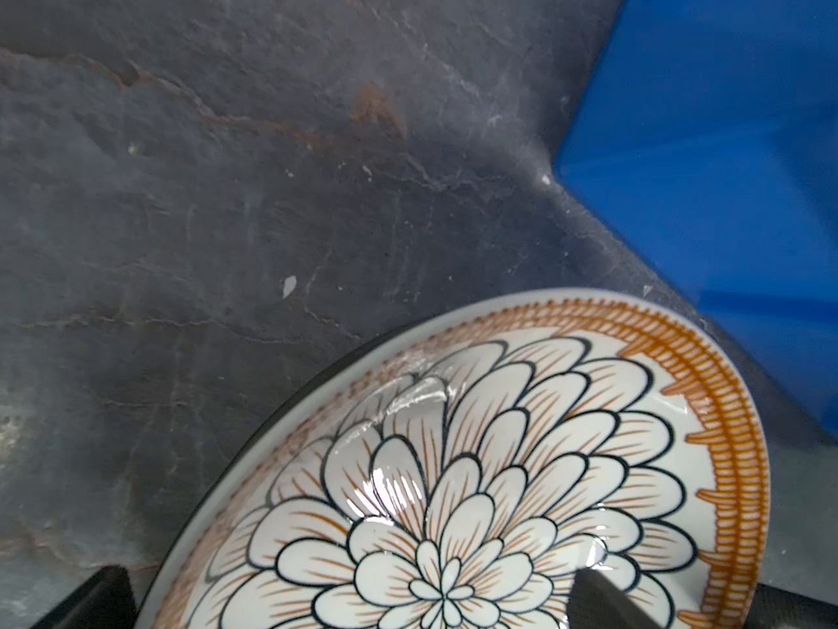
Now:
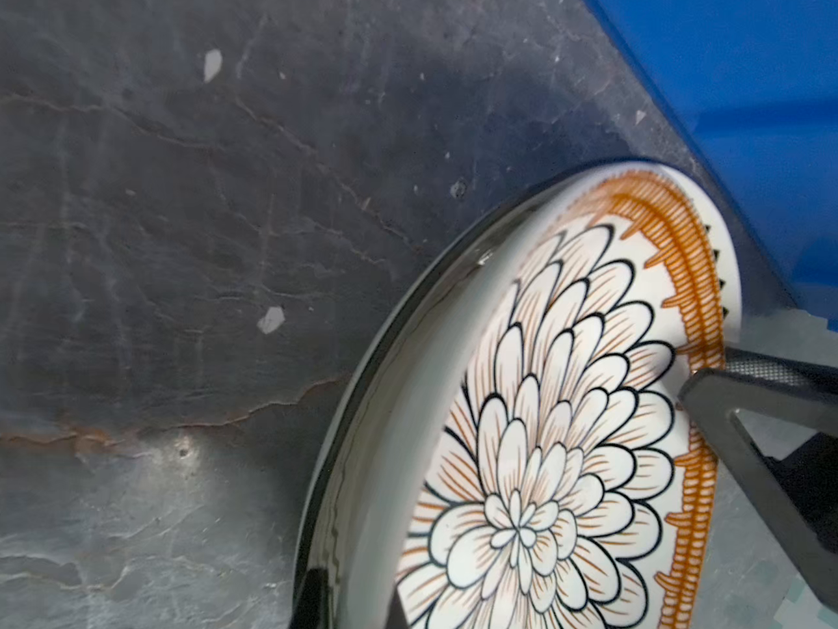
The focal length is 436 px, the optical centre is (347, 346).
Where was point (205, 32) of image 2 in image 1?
[286, 265]
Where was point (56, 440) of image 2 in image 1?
[143, 568]
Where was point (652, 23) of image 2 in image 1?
[647, 232]
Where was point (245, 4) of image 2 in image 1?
[316, 243]
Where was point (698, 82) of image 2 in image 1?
[694, 272]
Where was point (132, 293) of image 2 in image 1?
[214, 452]
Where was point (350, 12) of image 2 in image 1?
[394, 239]
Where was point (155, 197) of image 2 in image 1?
[238, 380]
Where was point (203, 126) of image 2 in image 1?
[278, 328]
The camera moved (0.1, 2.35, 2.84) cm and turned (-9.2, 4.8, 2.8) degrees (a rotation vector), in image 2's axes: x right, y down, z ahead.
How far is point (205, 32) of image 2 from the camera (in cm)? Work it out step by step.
Same point in image 1: (286, 265)
Lens distortion: small, but non-square pixels can throw off triangulation
Depth by eye ≈ 9.9 cm
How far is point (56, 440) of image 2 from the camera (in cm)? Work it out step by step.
Same point in image 1: (143, 568)
Lens distortion: small, but non-square pixels can throw off triangulation
Depth by eye ≈ 10.8 cm
